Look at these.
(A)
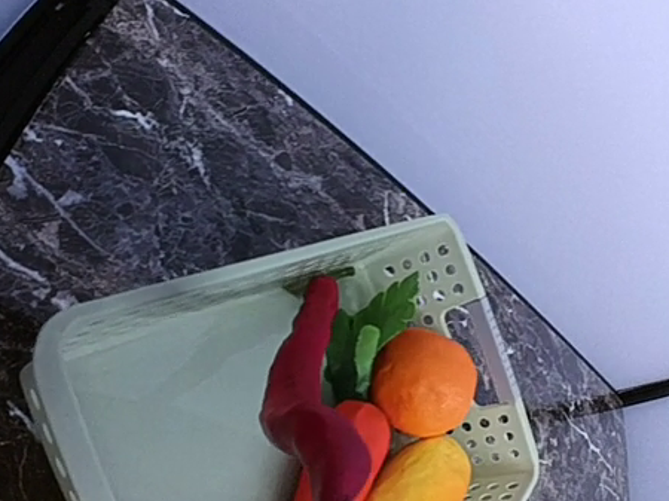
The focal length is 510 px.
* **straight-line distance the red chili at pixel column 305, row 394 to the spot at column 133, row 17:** 11 inches.
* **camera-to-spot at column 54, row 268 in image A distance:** 9 inches.
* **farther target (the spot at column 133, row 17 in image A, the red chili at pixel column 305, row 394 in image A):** The spot at column 133, row 17 in image A.
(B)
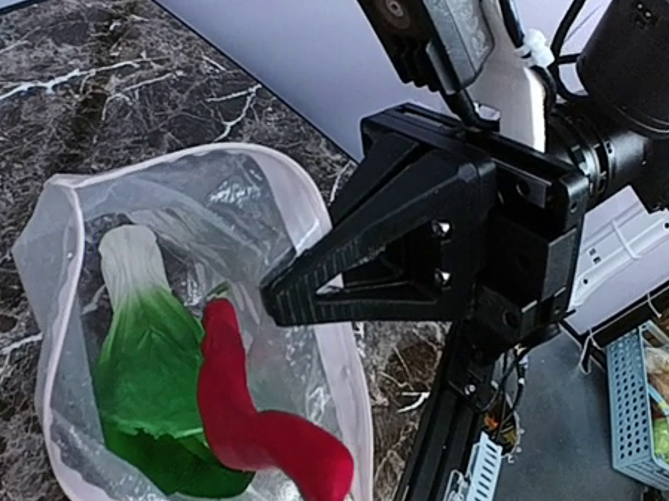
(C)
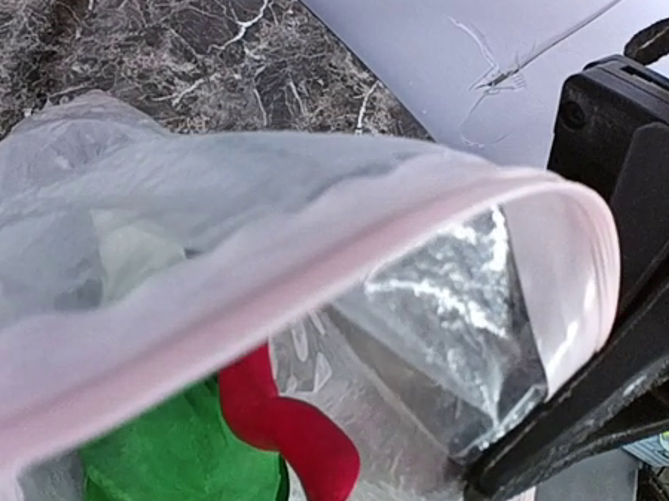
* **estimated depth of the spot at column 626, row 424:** 4 inches.
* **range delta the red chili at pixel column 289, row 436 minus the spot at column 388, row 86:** -22 inches.
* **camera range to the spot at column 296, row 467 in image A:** 11 inches.
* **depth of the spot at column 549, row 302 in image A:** 27 inches.
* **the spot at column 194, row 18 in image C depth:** 17 inches.
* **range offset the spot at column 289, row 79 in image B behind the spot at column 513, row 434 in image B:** 7 inches.
